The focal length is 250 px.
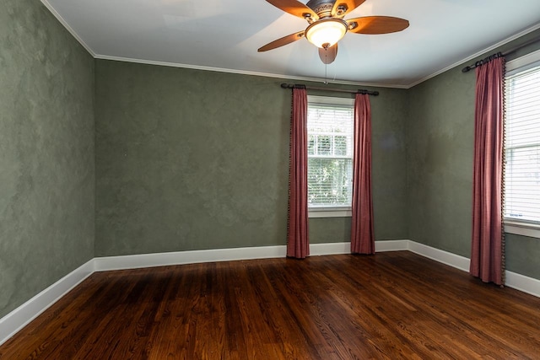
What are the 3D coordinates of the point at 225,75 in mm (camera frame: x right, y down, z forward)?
(-637, -1505, 3609)

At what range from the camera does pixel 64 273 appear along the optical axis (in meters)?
2.55

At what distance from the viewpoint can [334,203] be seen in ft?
13.4

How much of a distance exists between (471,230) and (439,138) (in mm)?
1335

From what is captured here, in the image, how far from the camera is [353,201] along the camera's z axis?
3961mm

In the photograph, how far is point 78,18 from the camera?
8.03 ft

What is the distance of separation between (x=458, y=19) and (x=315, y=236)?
308cm

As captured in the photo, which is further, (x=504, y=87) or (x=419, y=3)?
(x=504, y=87)

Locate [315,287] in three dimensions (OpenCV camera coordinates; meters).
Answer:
(0.50, 1.18, 2.73)

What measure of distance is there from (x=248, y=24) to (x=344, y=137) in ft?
7.59

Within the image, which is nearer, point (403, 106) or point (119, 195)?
point (119, 195)

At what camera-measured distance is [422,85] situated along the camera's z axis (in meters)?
3.97

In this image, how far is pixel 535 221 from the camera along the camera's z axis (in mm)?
2574

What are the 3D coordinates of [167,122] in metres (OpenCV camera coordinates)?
(-1.40, -0.78, 3.42)

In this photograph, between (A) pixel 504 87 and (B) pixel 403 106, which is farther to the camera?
(B) pixel 403 106

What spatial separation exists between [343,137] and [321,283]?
233 cm

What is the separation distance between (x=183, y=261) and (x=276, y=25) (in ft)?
10.1

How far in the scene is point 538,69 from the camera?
102 inches

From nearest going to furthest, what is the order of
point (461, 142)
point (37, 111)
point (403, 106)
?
point (37, 111) < point (461, 142) < point (403, 106)

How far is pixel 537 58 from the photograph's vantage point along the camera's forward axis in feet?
8.34

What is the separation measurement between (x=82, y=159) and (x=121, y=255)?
1292mm

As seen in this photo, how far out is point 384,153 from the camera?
4191mm

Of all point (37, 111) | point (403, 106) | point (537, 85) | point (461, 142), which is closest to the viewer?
point (37, 111)
